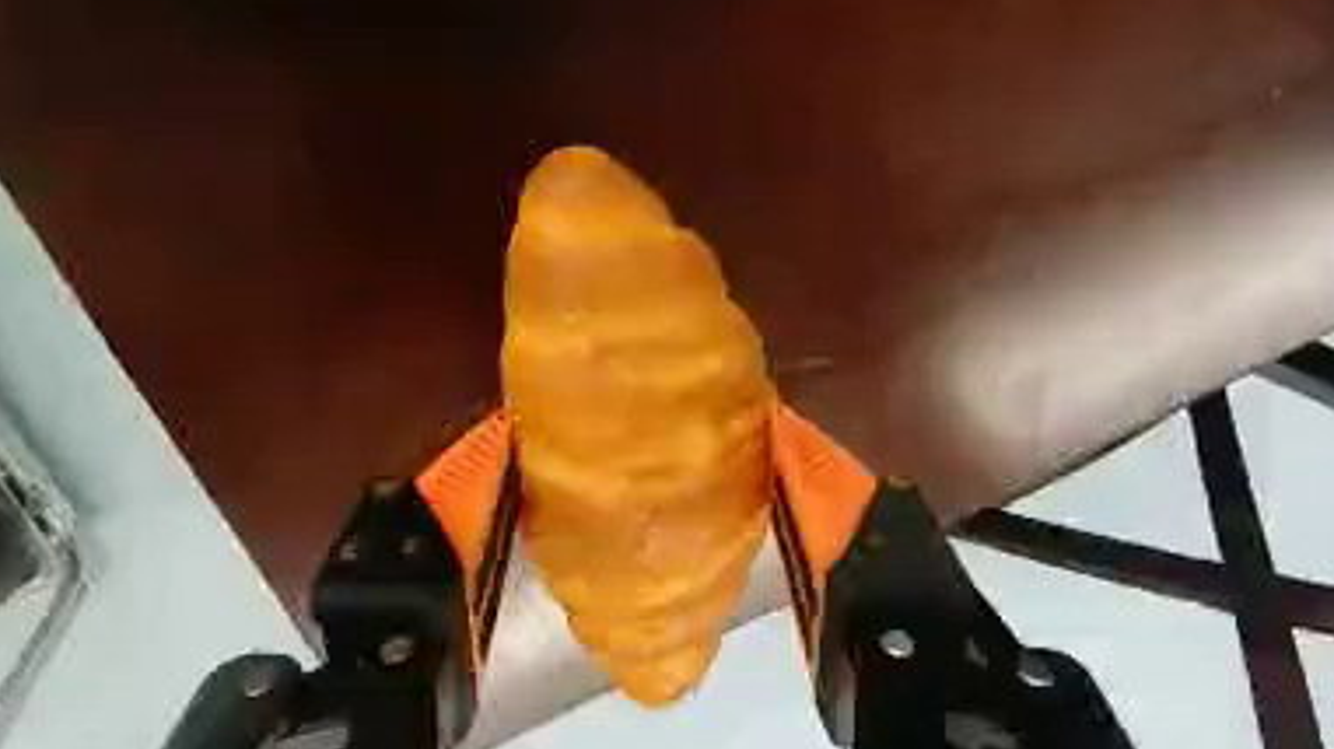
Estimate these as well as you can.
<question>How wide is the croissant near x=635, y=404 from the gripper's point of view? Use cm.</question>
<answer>5.4</answer>
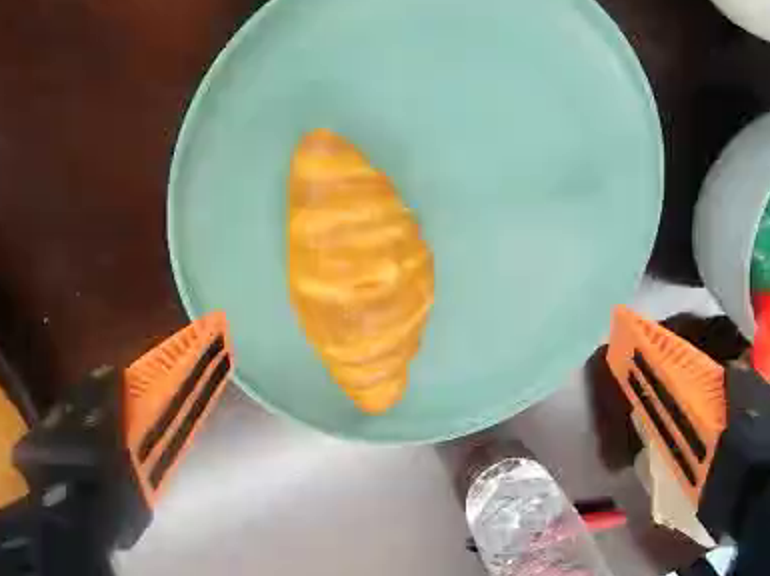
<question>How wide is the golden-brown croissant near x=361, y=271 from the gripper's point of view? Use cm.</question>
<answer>6.3</answer>
